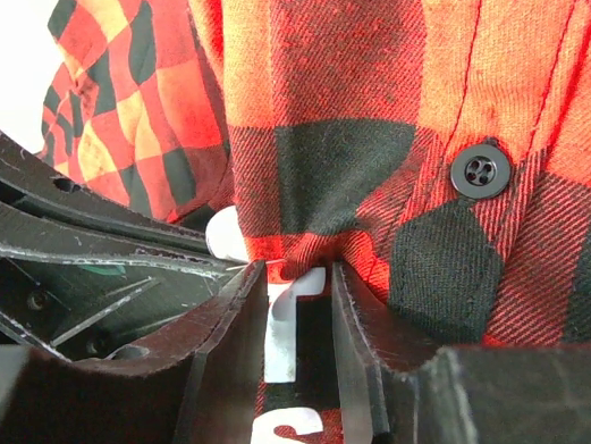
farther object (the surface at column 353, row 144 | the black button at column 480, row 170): the surface at column 353, row 144
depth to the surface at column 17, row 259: 165 millimeters
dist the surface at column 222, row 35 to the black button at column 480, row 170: 74 millimeters
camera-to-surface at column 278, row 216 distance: 132 millimeters
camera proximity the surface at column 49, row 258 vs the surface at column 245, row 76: the surface at column 245, row 76
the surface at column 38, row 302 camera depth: 169 millimeters
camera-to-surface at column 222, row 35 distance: 117 millimeters
